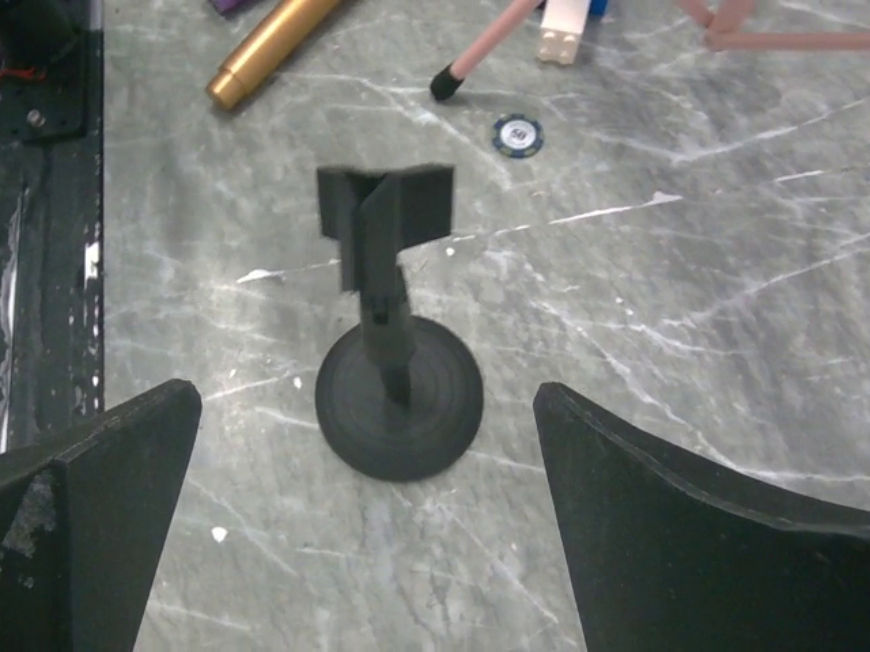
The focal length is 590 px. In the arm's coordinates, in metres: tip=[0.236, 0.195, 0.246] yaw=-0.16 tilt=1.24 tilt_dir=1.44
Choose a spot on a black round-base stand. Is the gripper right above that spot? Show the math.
Black round-base stand: pixel (396, 440)
Where the gripper would land: (401, 491)
Error right in the picture ≈ -0.003 m
Error up in the picture ≈ 0.029 m
Picture right, in the arm's axes = (cos(yaw), sin(yaw)) = (cos(-0.16), sin(-0.16)) = (0.987, -0.159)
Picture up, in the arm's axes = (-sin(yaw), cos(yaw)) = (0.159, 0.987)
Move = error right × picture right + error up × picture up = -0.003 × (0.987, -0.159) + 0.029 × (0.159, 0.987) = (0.002, 0.029) m
Target = tip + move = (0.236, 0.195) + (0.002, 0.029) = (0.238, 0.224) m
Distance to move = √(0.002² + 0.029²) = 0.029 m
Lined up (within 0.02 m)? 0.029 ≥ 0.02, so no
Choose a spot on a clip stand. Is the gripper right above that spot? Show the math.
Clip stand: pixel (400, 394)
Where the gripper would land: (401, 491)
Error right in the picture ≈ 0.000 m
Error up in the picture ≈ 0.055 m
Picture right, in the arm's axes = (cos(yaw), sin(yaw)) = (cos(-0.16), sin(-0.16)) = (0.987, -0.159)
Picture up, in the arm's axes = (-sin(yaw), cos(yaw)) = (0.159, 0.987)
Move = error right × picture right + error up × picture up = 0.000 × (0.987, -0.159) + 0.055 × (0.159, 0.987) = (0.009, 0.054) m
Target = tip + move = (0.236, 0.195) + (0.009, 0.054) = (0.245, 0.249) m
Distance to move = √(0.009² + 0.054²) = 0.055 m
Lined up (within 0.02 m)? 0.055 ≥ 0.02, so no
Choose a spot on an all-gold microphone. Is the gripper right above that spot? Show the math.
All-gold microphone: pixel (248, 60)
Where the gripper would land: (401, 491)
Error right in the picture ≈ -0.120 m
Error up in the picture ≈ 0.327 m
Picture right, in the arm's axes = (cos(yaw), sin(yaw)) = (cos(-0.16), sin(-0.16)) = (0.987, -0.159)
Picture up, in the arm's axes = (-sin(yaw), cos(yaw)) = (0.159, 0.987)
Move = error right × picture right + error up × picture up = -0.120 × (0.987, -0.159) + 0.327 × (0.159, 0.987) = (-0.066, 0.342) m
Target = tip + move = (0.236, 0.195) + (-0.066, 0.342) = (0.170, 0.537) m
Distance to move = √((-0.066)² + 0.342²) = 0.348 m
Lined up (within 0.02 m)? 0.348 ≥ 0.02, so no
